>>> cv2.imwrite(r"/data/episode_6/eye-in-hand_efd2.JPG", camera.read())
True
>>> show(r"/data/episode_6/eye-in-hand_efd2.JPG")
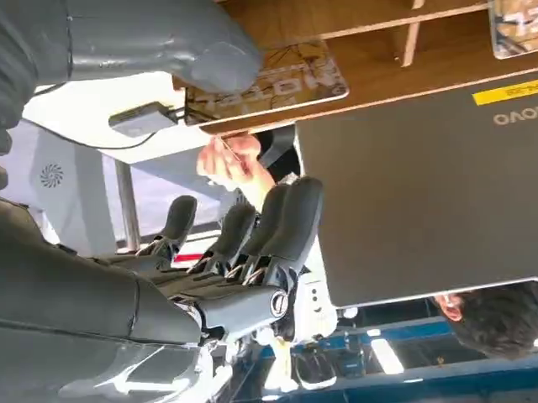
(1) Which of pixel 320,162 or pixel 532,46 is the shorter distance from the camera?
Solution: Pixel 532,46
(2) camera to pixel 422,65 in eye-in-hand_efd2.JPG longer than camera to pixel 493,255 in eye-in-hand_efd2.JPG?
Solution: No
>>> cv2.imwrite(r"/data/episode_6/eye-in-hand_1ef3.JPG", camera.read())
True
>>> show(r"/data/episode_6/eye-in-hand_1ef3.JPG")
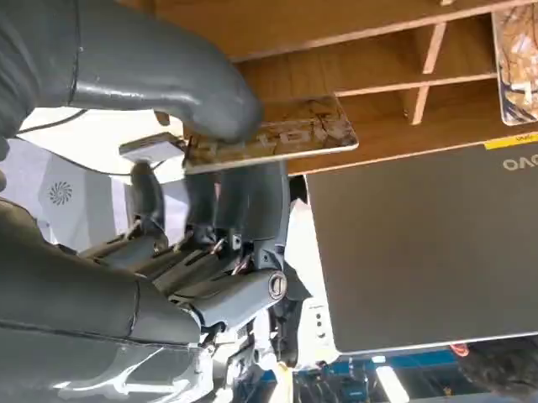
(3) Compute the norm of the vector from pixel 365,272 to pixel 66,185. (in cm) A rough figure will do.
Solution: About 125 cm
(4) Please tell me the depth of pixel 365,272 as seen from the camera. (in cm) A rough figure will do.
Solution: About 26 cm
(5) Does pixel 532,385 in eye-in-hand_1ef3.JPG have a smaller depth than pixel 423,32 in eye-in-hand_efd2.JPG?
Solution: No
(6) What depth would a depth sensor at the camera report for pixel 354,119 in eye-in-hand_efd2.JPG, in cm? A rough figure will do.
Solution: About 30 cm
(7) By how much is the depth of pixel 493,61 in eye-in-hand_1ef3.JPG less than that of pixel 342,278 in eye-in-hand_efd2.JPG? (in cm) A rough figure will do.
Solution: 11 cm
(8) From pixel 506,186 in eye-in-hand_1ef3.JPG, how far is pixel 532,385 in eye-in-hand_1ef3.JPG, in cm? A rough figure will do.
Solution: About 62 cm
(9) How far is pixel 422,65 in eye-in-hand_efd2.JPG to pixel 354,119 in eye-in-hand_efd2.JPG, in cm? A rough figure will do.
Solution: About 14 cm
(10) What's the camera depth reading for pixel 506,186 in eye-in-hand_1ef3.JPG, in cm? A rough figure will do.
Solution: About 27 cm
